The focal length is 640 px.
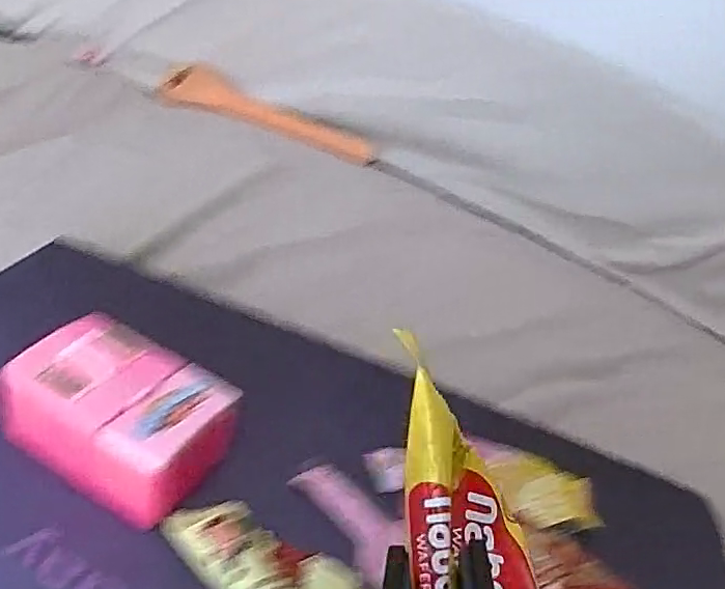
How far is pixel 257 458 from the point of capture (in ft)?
1.173

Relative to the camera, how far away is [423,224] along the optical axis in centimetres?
82.7

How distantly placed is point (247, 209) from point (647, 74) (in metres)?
0.809

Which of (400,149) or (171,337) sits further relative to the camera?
(400,149)

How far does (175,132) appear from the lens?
915 mm

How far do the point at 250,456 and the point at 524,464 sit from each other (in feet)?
0.567

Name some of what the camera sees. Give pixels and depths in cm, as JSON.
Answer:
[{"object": "grey covered sofa", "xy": [298, 211], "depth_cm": 75.7}, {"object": "pink box", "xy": [115, 417], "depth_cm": 28.9}]

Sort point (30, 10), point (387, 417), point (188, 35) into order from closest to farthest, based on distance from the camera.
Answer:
point (387, 417) → point (188, 35) → point (30, 10)

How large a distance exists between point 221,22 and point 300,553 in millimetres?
1054

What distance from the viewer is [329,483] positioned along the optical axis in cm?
35.4

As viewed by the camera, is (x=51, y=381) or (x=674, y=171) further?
(x=674, y=171)

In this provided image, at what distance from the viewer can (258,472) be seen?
34.9 centimetres

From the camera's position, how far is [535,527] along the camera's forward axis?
332mm

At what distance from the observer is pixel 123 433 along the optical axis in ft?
0.925

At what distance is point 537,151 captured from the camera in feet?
3.133

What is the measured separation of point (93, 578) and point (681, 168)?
0.945m

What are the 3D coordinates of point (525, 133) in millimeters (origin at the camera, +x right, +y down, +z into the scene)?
(247, -259, 957)

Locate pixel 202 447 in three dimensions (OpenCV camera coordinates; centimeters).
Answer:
(-8.3, 7.5, 31.2)
